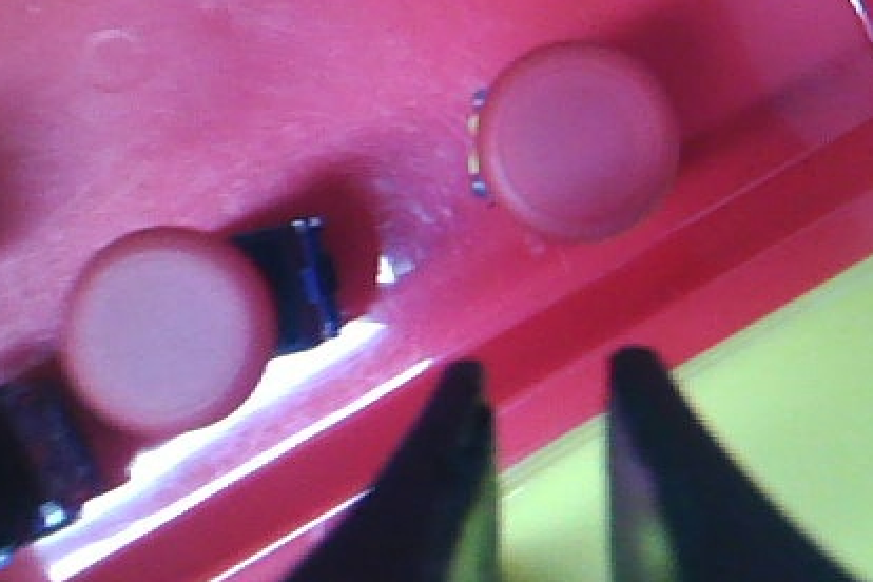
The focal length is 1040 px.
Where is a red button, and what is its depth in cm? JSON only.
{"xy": [578, 129], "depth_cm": 18.7}
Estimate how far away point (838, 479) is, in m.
0.261
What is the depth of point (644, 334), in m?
0.232
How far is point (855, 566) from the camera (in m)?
0.261
